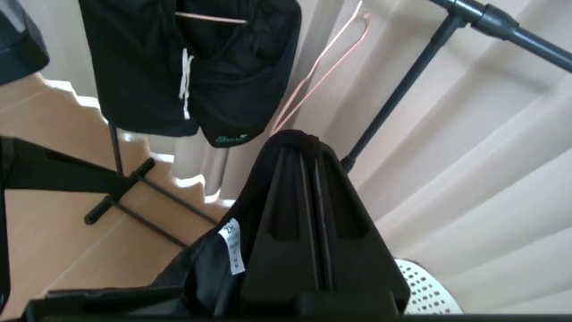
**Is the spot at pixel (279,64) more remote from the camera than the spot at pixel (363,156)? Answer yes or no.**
No

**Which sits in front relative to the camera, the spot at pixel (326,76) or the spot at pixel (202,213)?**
The spot at pixel (326,76)

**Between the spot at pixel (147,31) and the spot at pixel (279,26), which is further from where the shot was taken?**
The spot at pixel (279,26)

